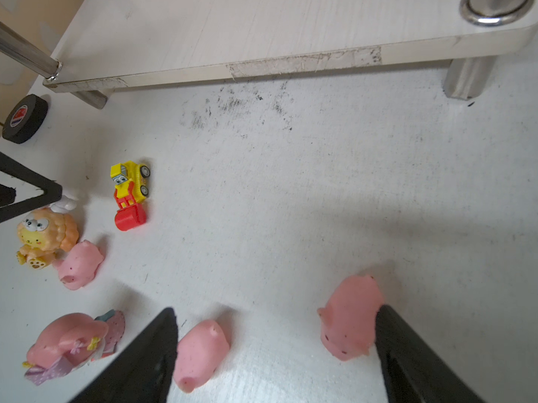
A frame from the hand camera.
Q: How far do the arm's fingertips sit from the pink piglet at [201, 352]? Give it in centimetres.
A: approx. 11.4 cm
